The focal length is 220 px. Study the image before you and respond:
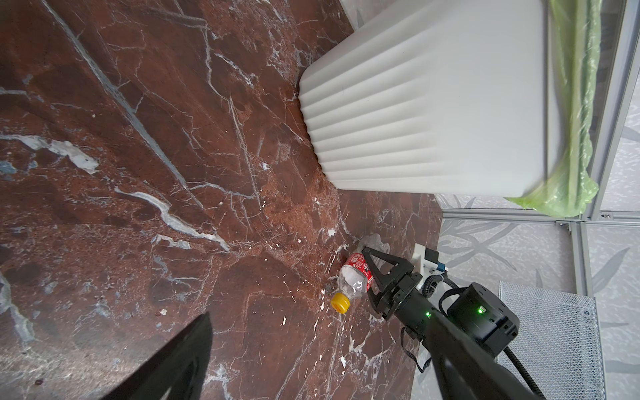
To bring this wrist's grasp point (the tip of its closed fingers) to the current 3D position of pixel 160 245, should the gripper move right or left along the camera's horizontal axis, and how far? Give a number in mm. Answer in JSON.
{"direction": "left", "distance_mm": 162}

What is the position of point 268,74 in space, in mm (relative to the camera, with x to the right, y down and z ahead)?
(-73, -169, 324)

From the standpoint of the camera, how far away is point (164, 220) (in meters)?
0.233

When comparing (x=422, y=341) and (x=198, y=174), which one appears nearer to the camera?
(x=198, y=174)

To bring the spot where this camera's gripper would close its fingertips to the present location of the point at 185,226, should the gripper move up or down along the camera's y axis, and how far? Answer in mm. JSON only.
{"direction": "up", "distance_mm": 23}

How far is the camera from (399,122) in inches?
9.90

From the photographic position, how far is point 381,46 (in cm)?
23.1

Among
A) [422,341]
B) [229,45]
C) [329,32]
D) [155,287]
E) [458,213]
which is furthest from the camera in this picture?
[458,213]

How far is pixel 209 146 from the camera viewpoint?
26.5cm

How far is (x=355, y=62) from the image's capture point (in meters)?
0.259

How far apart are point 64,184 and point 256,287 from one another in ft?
0.705

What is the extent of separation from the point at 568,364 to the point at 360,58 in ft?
2.783

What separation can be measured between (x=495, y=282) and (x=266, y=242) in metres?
0.806

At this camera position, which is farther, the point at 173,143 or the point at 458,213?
the point at 458,213

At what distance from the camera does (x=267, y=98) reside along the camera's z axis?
322mm

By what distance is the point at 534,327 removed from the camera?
626 mm

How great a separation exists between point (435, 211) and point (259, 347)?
0.751 m

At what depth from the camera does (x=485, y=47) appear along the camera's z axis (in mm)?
175

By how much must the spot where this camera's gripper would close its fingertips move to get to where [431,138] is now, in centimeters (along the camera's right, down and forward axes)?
(11.9, -11.1, 14.2)

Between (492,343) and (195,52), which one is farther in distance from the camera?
(492,343)

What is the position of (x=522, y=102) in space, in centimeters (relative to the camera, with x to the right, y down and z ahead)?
(15.9, -7.1, 17.4)

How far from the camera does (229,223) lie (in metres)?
0.282

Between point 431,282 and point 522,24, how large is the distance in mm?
371

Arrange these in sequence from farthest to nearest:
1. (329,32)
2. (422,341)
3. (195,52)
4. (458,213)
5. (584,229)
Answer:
1. (458,213)
2. (584,229)
3. (329,32)
4. (422,341)
5. (195,52)

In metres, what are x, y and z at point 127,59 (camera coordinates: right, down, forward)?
(-0.183, -0.125, 0.214)

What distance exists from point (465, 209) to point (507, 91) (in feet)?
2.715

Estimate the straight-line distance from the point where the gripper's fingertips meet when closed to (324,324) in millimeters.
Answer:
348
